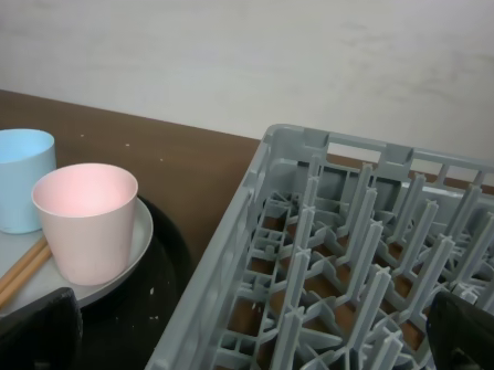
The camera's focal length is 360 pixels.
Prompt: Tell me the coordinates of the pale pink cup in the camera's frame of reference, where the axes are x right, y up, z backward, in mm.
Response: (-145, -17, -314)

